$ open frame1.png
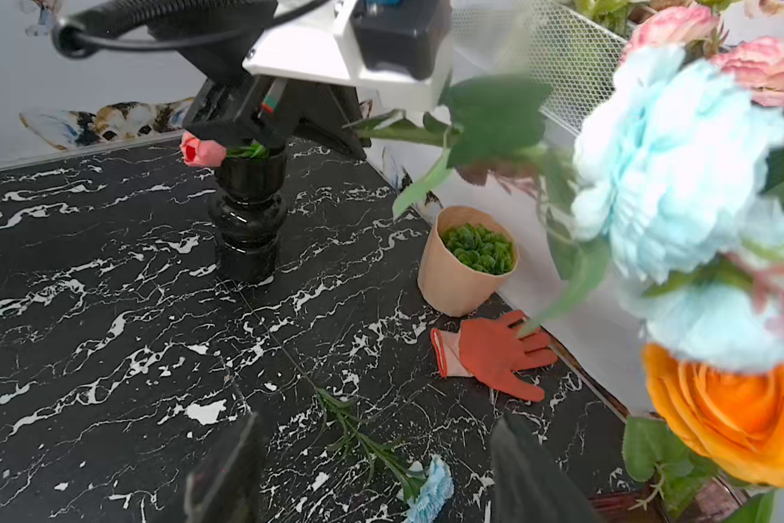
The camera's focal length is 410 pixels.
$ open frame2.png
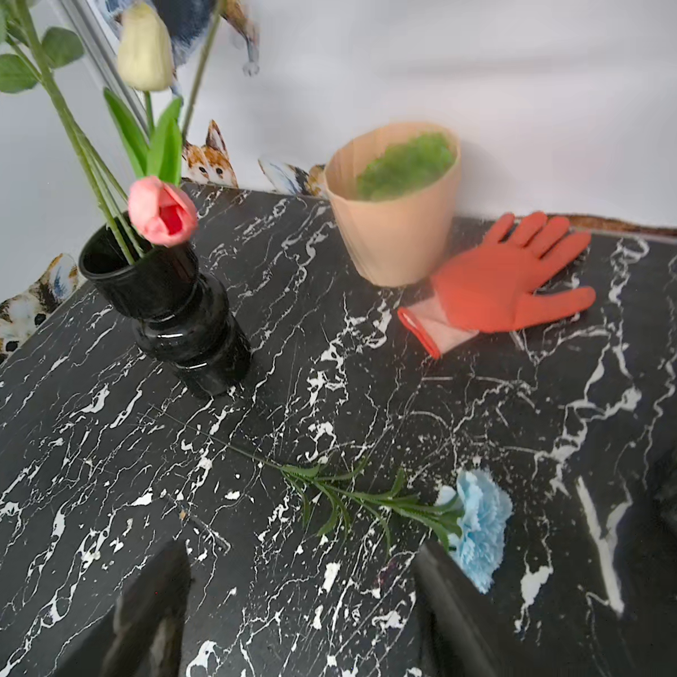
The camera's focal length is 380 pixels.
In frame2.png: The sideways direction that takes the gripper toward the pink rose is left.
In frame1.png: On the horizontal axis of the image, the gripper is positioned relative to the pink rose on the left.
